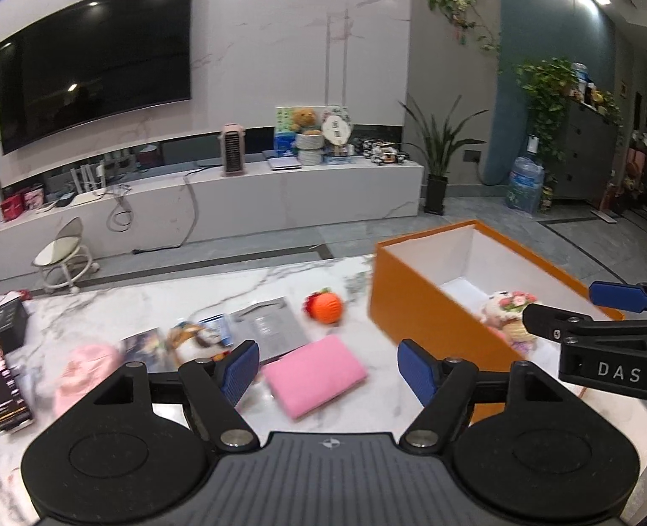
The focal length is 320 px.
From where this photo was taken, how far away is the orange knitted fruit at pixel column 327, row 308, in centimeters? 41.6 cm
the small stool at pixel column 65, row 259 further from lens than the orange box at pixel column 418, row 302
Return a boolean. true
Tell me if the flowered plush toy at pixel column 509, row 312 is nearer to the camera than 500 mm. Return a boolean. true
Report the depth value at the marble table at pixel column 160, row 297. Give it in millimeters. 473 mm
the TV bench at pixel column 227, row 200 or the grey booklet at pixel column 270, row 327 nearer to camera the grey booklet
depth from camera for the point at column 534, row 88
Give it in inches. 66.2 in
